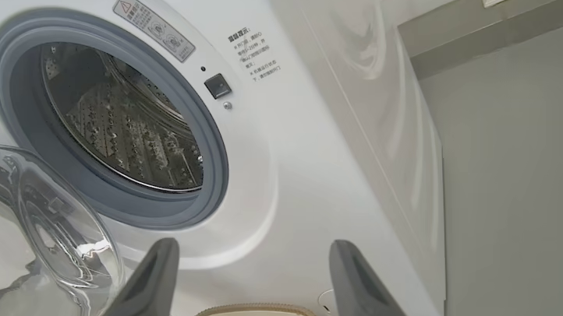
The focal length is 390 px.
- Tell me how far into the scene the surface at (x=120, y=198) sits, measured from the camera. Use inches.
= 25
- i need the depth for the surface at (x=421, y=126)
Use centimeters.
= 75
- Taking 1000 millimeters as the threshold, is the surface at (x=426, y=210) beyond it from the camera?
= No.
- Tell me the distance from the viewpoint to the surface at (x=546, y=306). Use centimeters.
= 53
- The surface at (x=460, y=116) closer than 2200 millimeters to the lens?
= Yes.
